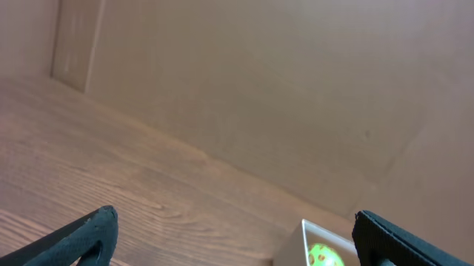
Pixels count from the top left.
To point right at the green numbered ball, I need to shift twelve centimetres to the right and twenty-three centimetres down.
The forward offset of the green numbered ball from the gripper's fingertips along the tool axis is sixteen centimetres.
